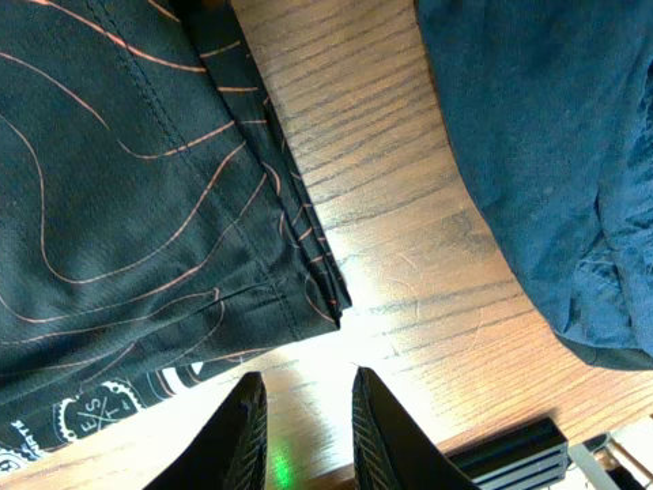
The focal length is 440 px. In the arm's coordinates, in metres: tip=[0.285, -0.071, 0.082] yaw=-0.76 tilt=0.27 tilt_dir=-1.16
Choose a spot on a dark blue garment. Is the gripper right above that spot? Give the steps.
Dark blue garment: pixel (592, 87)
Where the gripper would land: (248, 213)
Error right in the image ≈ 0.103 m
Error up in the image ≈ 0.051 m
Image right, in the arm's axes = (cos(yaw), sin(yaw)) = (cos(-0.76), sin(-0.76)) = (0.725, -0.689)
Image up, in the arm's axes = (-sin(yaw), cos(yaw)) = (0.689, 0.725)
Move = error right × image right + error up × image up = 0.103 × (0.725, -0.689) + 0.051 × (0.689, 0.725) = (0.110, -0.034) m
New position = tip + move = (0.285, -0.071) + (0.110, -0.034) = (0.395, -0.105) m
Length of the move = √(0.110² + (-0.034)²) = 0.115 m
Lined up (within 0.02 m)? 0.115 ≥ 0.02, so no
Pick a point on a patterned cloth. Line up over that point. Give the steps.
Patterned cloth: pixel (102, 253)
Where the gripper would land: (248, 213)
Error right in the image ≈ -0.057 m
Error up in the image ≈ -0.011 m
Image right, in the arm's axes = (cos(yaw), sin(yaw)) = (cos(-0.76), sin(-0.76)) = (0.725, -0.689)
Image up, in the arm's axes = (-sin(yaw), cos(yaw)) = (0.689, 0.725)
Move = error right × image right + error up × image up = -0.057 × (0.725, -0.689) + (-0.011) × (0.689, 0.725) = (-0.049, 0.031) m
New position = tip + move = (0.285, -0.071) + (-0.049, 0.031) = (0.236, -0.040) m
Length of the move = √((-0.049)² + 0.031²) = 0.058 m
Lined up before the move (within 0.02 m)? 0.058 ≥ 0.02, so no
